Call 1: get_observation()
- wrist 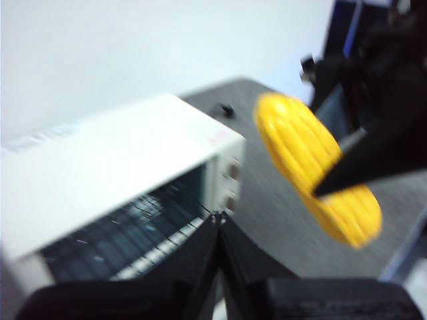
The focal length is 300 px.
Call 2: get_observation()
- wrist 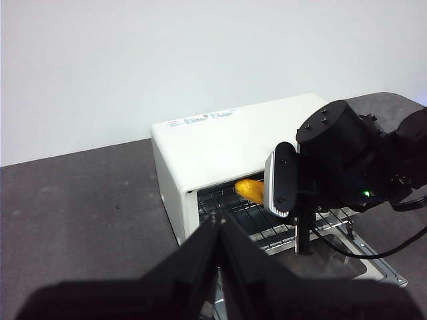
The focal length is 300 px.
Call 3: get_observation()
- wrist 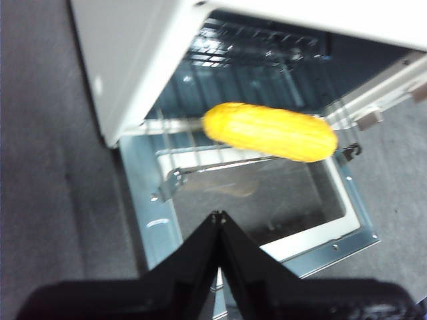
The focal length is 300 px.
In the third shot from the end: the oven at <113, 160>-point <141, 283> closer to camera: Point <141, 283>.
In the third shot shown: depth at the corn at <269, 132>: 26 centimetres.
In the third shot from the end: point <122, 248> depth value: 51 centimetres.
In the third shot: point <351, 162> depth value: 48 centimetres.
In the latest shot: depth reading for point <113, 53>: 21 centimetres.
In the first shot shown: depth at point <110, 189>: 38 centimetres.
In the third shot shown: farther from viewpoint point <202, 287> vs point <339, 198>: Point <339, 198>.
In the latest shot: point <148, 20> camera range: 16 centimetres.
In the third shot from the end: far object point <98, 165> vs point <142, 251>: Point <142, 251>.
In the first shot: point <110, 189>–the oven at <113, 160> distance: 6 centimetres.
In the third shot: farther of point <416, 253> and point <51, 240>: Point <416, 253>.
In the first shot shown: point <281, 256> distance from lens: 57 centimetres.
